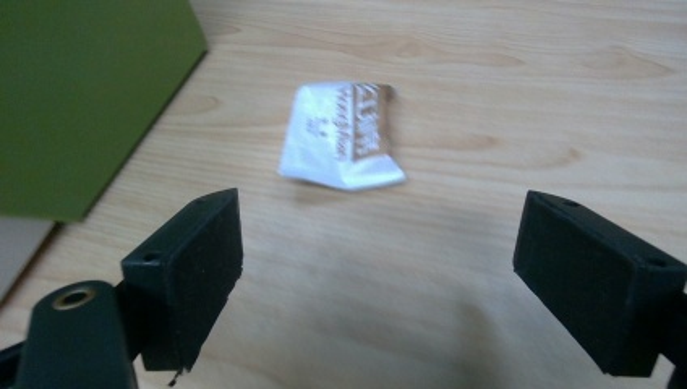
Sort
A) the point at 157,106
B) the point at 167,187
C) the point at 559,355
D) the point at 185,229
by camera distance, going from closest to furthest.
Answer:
the point at 185,229, the point at 559,355, the point at 167,187, the point at 157,106

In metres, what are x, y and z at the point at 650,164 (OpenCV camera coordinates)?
(0.123, -0.012, 0.140)

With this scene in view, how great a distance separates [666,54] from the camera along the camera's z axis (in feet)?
0.575

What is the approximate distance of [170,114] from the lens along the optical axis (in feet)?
0.583

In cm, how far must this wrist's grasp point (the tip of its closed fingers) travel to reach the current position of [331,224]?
2.8

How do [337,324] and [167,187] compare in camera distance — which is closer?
[337,324]

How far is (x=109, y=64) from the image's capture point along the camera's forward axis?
14.3 centimetres

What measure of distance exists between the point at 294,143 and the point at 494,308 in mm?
99

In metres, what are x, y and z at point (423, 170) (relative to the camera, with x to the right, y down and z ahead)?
(0.034, -0.010, 0.147)

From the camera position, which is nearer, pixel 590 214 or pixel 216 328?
pixel 590 214

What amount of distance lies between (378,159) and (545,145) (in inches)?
2.88

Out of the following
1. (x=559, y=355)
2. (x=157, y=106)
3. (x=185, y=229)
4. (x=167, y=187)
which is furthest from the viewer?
(x=157, y=106)

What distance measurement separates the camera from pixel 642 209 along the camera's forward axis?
5.10 inches

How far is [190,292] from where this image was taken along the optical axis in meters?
0.068

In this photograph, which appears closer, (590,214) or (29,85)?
(590,214)

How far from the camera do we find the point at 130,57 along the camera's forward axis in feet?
0.500

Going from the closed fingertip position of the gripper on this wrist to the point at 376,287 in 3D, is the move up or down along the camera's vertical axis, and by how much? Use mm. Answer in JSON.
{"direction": "down", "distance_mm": 26}

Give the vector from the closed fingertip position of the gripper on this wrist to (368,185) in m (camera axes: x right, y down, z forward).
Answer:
(0.001, -0.010, 0.028)

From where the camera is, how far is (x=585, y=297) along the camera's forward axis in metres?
0.072

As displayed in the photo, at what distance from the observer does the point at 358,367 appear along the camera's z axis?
0.108 meters

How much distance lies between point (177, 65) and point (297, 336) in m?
0.149

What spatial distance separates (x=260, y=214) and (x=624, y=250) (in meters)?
0.115

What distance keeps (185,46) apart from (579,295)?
0.652 ft

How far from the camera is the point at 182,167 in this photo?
0.157 metres

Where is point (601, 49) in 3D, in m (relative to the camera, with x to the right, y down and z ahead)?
(0.134, -0.075, 0.181)

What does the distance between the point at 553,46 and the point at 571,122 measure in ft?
0.185

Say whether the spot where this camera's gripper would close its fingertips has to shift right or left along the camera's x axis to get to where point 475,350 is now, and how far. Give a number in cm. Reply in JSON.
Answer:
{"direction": "right", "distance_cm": 3.2}
